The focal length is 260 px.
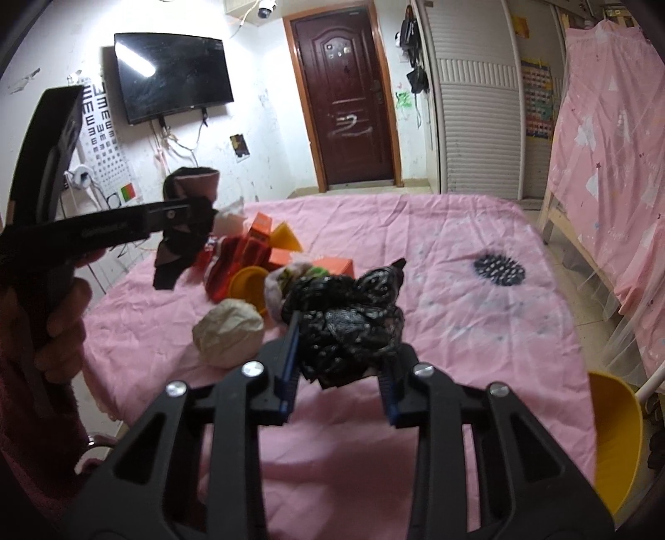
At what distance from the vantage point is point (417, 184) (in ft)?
8.080

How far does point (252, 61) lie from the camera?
1.736m

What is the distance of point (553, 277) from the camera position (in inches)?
6.92

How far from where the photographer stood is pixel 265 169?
84.79 inches

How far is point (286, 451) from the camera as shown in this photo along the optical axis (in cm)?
10.7

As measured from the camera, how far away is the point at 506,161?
1600 millimetres

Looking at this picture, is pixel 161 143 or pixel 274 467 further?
pixel 161 143

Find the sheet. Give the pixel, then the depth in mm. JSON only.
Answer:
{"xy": [457, 332], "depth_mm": 160}

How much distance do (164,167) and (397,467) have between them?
1.483 metres

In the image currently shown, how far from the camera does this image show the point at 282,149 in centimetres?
246.8

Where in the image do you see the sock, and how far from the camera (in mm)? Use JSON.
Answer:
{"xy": [187, 224], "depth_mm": 165}

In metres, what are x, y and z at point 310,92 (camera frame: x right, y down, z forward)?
(-0.265, -1.723, 2.177)

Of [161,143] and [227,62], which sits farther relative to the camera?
[227,62]

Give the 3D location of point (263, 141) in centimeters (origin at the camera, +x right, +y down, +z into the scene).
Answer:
(-67.2, -110.4, 210.6)

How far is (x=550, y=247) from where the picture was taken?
1.287 m

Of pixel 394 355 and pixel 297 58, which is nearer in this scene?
pixel 394 355

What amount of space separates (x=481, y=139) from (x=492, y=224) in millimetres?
1818

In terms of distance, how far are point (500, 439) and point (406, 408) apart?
0.031m

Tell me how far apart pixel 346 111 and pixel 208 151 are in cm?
150.5
